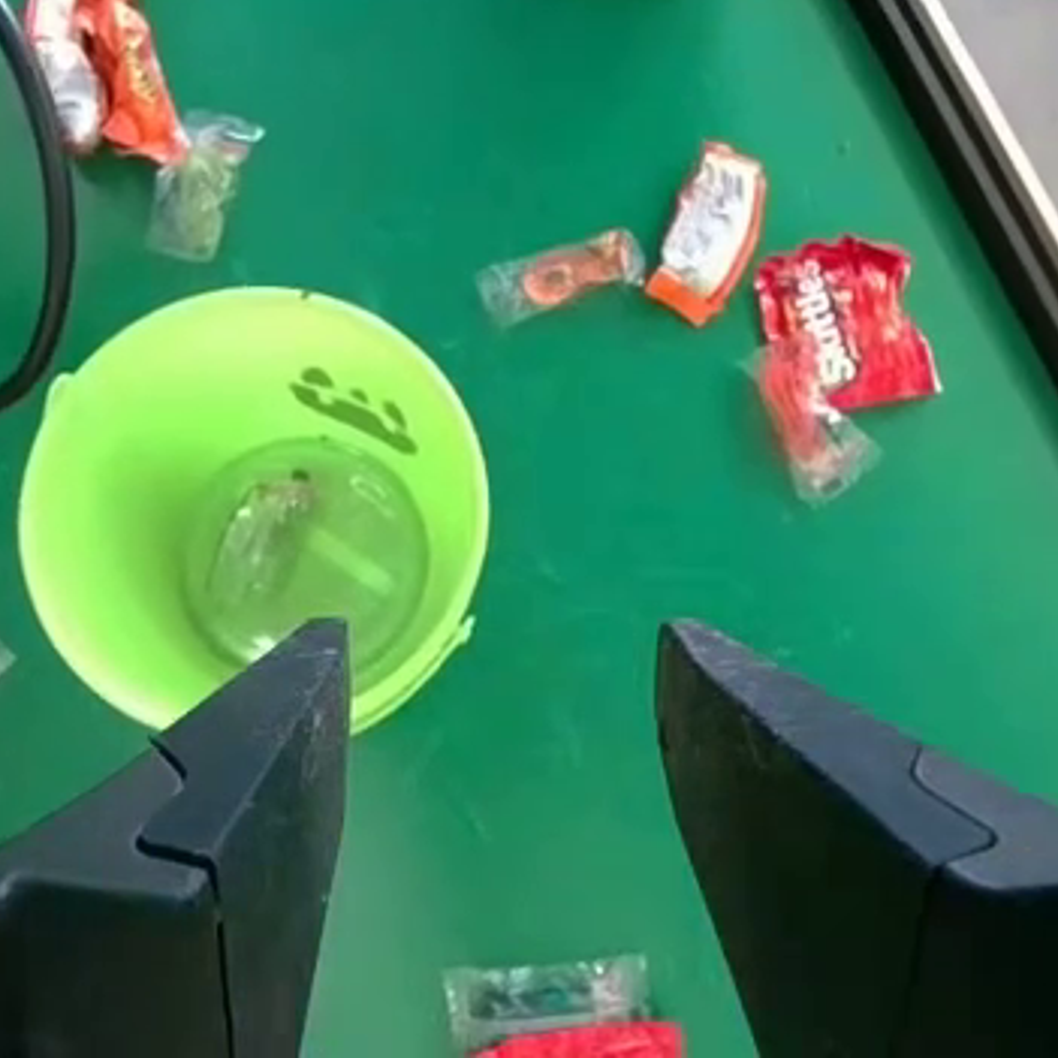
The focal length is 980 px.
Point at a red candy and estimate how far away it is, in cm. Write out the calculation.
Location: (833, 284)
Edges: (823, 243), (865, 409)
Size in pixels = √((865 - 823)² + (409 - 243)²) = 171 px
Physical size ≈ 7.7 cm
Distance from the camera = focal length × physical size / size in pixels = 980 × 7.7 / 171 = 44.1 cm
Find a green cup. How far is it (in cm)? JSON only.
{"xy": [248, 369], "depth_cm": 35.0}
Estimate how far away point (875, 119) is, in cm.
46.1
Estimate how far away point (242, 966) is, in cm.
6.6
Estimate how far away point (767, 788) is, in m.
0.079
